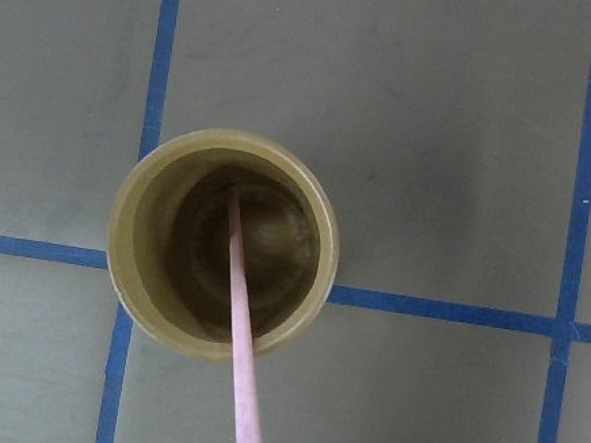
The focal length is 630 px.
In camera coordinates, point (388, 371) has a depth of 344 millimeters.
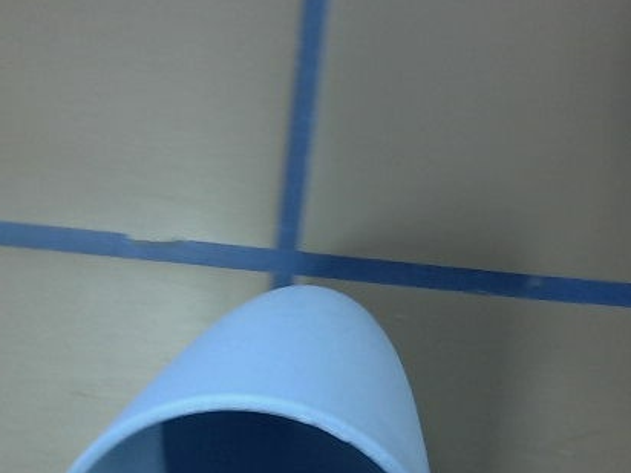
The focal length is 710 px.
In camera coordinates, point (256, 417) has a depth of 243 millimeters.
